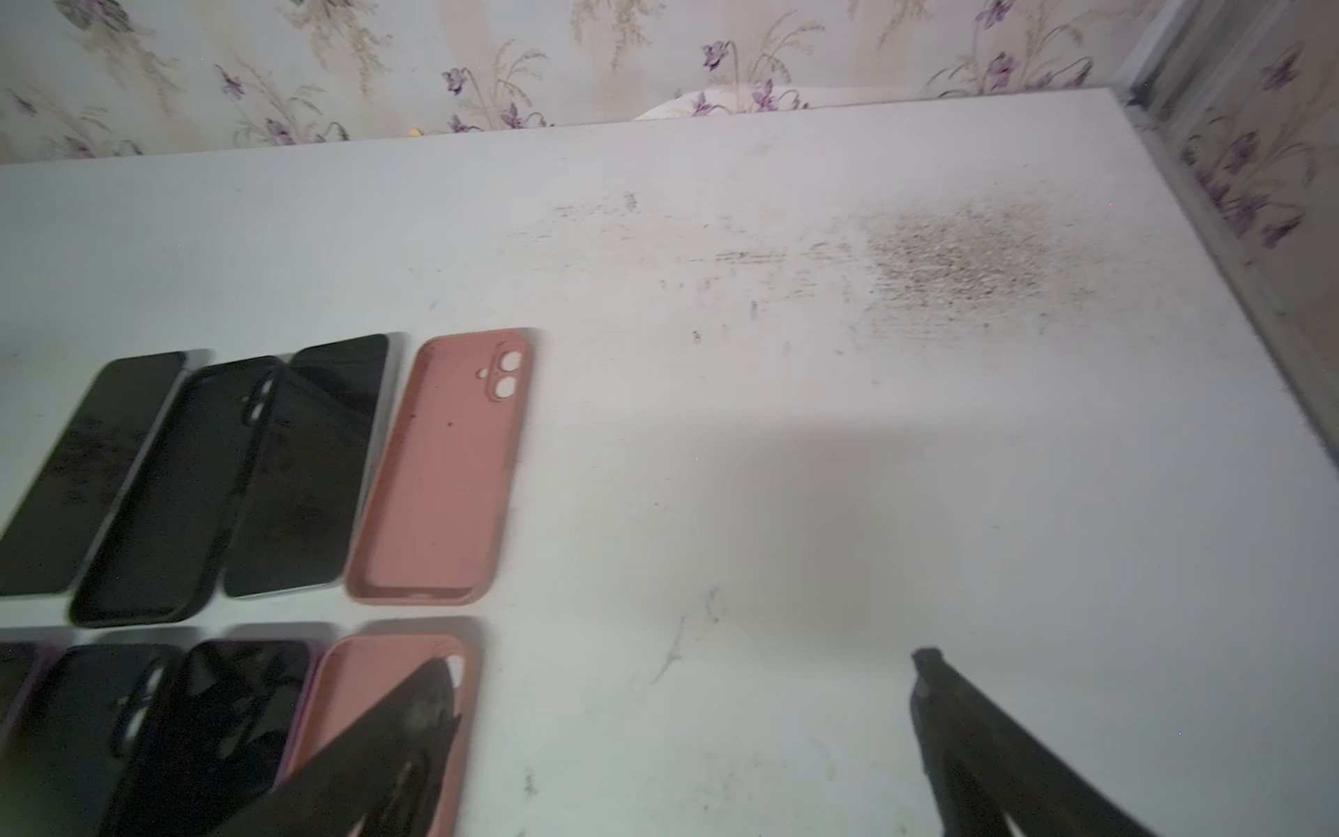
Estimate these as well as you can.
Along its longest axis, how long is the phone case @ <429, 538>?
About 154 millimeters.
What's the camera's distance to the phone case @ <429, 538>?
About 247 millimeters.
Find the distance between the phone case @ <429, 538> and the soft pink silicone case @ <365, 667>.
About 59 millimeters.
